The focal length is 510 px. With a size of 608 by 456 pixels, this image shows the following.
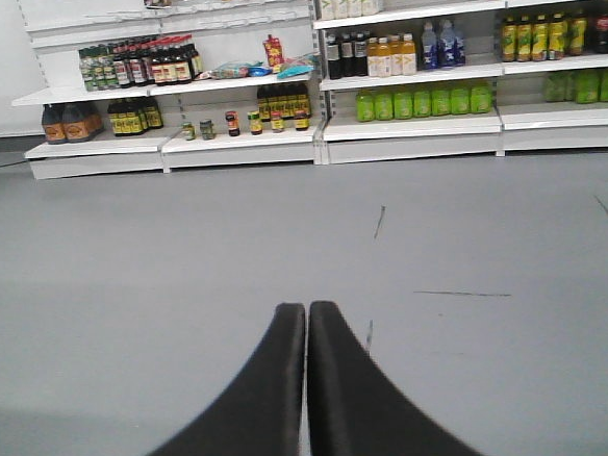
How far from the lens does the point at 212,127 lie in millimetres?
2889

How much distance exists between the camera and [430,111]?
2.716 m

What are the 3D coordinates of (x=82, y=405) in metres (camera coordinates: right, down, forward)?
(-0.589, 0.473, 1.403)

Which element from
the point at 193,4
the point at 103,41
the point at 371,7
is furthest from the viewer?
the point at 103,41

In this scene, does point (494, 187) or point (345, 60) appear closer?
point (494, 187)

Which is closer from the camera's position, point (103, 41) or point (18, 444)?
point (18, 444)

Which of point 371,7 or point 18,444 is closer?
point 18,444

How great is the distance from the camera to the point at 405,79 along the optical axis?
2.514 m

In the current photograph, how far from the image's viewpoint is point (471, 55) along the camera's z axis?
2.700m

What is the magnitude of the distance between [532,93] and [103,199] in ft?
7.643

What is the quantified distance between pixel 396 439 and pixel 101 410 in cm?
148.9

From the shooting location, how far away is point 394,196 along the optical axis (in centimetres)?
230.7

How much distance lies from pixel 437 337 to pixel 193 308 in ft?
2.600

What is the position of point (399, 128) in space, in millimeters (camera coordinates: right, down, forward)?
(491, -514, 2654)

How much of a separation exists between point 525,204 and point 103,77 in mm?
2351

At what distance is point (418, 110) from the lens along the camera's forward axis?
2717 mm

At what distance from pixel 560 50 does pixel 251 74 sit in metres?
1.515

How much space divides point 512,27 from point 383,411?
2718 millimetres

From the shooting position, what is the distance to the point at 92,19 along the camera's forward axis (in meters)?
3.004

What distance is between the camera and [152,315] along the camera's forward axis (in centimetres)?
172.5

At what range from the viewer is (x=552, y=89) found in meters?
2.647

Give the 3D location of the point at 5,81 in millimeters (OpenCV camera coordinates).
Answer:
(-1971, -970, 3414)

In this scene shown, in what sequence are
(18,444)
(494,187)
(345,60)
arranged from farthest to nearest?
(345,60) > (494,187) > (18,444)
